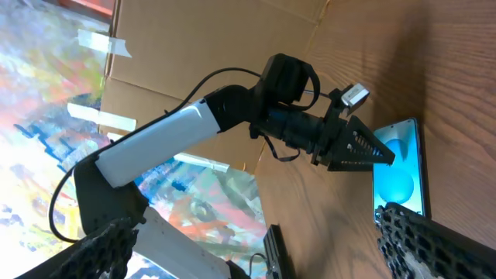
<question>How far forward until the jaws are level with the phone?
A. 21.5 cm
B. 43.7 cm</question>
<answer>A</answer>
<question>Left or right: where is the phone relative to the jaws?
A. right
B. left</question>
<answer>A</answer>
